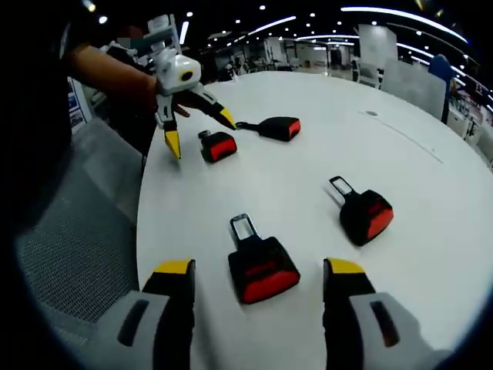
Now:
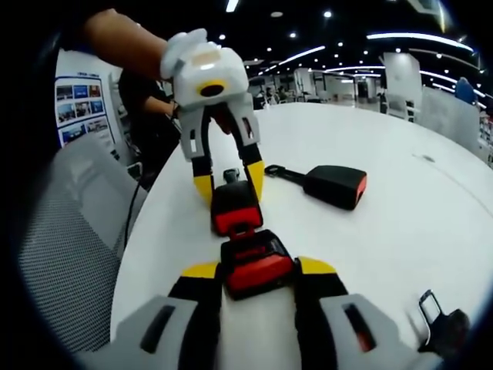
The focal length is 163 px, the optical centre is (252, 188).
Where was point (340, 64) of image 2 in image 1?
[313, 32]
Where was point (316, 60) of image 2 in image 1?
[286, 29]
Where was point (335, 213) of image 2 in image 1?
[278, 144]
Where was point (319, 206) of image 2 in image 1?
[268, 141]
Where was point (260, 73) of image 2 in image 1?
[229, 44]
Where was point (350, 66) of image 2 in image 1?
[322, 35]
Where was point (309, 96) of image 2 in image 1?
[279, 64]
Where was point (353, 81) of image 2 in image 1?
[326, 48]
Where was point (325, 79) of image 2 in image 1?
[296, 46]
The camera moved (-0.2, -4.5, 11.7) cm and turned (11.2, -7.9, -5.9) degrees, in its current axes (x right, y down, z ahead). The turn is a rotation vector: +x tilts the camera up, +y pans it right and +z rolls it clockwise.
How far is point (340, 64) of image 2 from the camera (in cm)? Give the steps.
In image 1: (313, 32)
Lens distortion: too large to triangulate
Depth by eye ≈ 397.0 cm
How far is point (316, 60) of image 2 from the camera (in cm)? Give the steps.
In image 1: (286, 29)
Lens distortion: too large to triangulate
Depth by eye ≈ 433.8 cm
